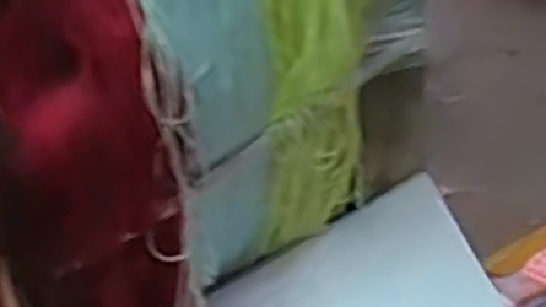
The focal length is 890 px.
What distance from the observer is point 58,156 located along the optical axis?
0.38 m

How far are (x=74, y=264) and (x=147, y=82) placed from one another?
0.283 feet

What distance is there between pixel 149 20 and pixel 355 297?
21.0 centimetres

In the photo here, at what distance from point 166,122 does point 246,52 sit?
2.20 inches

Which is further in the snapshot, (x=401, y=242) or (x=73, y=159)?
(x=401, y=242)

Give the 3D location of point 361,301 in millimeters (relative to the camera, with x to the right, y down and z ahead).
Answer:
(50, 84, 506)

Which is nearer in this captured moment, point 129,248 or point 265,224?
point 129,248

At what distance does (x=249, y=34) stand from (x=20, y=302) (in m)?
0.16

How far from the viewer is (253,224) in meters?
0.48

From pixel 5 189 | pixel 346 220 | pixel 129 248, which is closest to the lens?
pixel 5 189

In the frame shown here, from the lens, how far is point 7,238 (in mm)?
371

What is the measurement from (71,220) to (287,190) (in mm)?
133

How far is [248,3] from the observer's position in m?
0.42

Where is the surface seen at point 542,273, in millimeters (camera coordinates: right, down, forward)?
(446, 198, 1474)

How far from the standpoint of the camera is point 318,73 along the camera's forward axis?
0.44m

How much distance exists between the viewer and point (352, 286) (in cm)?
50.9

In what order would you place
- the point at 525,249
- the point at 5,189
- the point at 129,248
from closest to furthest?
the point at 5,189 < the point at 129,248 < the point at 525,249

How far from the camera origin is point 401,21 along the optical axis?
1.581 ft

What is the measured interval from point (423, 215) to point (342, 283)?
6.3 centimetres

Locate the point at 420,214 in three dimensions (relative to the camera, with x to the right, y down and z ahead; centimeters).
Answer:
(8.6, 3.6, 52.5)

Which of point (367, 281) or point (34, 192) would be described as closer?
point (34, 192)

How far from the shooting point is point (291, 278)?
50.9 cm

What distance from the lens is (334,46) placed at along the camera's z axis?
0.44 metres
